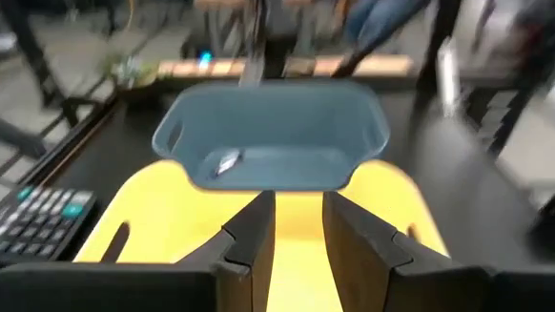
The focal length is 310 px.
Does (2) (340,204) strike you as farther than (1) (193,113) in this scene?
No

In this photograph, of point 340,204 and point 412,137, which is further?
point 412,137

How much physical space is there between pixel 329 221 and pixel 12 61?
14.038 ft

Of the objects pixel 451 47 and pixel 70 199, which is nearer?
pixel 70 199

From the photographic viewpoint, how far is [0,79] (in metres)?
3.058

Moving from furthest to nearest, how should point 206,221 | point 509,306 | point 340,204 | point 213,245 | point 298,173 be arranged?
point 298,173
point 206,221
point 340,204
point 213,245
point 509,306

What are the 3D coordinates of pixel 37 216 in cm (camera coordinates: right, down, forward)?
(-33.1, 8.3, 41.5)

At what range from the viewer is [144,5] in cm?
417.3

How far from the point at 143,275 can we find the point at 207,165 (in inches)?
19.66

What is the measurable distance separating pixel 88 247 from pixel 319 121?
1.229 feet

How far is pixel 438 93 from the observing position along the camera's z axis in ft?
2.432

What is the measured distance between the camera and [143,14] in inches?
165.95

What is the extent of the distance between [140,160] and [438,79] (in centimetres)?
71.1

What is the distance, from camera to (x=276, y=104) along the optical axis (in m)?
0.506

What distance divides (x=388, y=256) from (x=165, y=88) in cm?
82.0

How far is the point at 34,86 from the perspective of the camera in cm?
290.6

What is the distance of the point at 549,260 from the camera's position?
0.369 meters

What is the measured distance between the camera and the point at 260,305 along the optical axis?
72 mm

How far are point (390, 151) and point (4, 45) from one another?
4058mm

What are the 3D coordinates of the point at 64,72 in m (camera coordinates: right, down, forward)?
(-2.044, -0.805, 2.883)

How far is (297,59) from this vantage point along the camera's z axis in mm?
700

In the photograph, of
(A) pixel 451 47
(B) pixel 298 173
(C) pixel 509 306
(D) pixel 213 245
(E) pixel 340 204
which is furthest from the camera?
(A) pixel 451 47

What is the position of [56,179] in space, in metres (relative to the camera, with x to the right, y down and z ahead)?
(-0.380, 0.041, 0.519)
